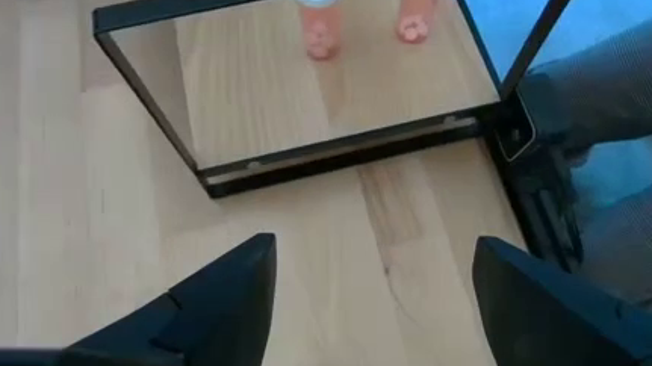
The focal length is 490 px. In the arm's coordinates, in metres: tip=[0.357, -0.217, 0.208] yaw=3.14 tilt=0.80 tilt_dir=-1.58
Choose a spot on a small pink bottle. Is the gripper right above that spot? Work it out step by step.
Small pink bottle: at (319, 9)
Spot straight below the gripper: (348, 357)
Error right in the image ≈ -0.016 m
Error up in the image ≈ 0.179 m
Image right, in the arm's axes = (cos(yaw), sin(yaw)) = (cos(3.14), sin(3.14)) = (-1.000, 0.002)
Image up, in the arm's axes = (-sin(yaw), cos(yaw)) = (-0.002, -1.000)
Move = error right · image right + error up · image up = -0.016 · (-1.000, 0.002) + 0.179 · (-0.002, -1.000) = (0.016, -0.179) m
New position = tip + move = (0.357, -0.217) + (0.016, -0.179) = (0.373, -0.396) m
Distance to move = √(0.016² + (-0.179)²) = 0.180 m
Lined up (within 0.02 m)? 0.180 ≥ 0.02, so no
